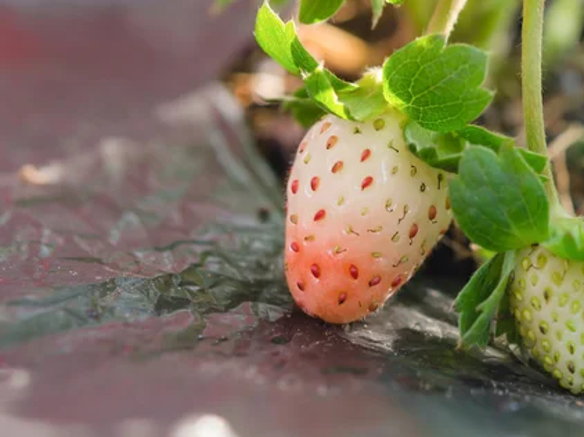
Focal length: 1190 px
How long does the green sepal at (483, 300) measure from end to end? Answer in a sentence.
I make the green sepal at (483, 300) about 1.6 cm.
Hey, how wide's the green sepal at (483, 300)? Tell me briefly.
Around 0.7 cm, I'd say.
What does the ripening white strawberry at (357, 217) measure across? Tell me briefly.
roughly 2.4 cm
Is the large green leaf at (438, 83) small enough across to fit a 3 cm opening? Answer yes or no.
Yes
